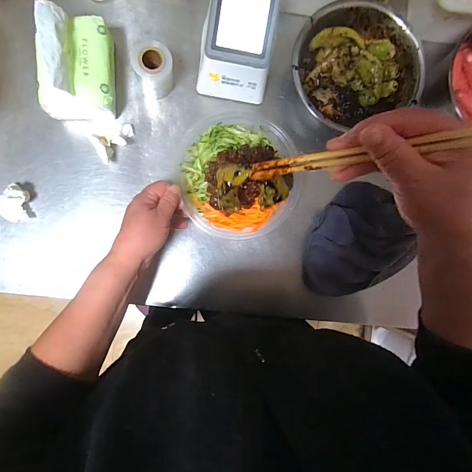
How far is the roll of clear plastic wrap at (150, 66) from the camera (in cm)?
45.3
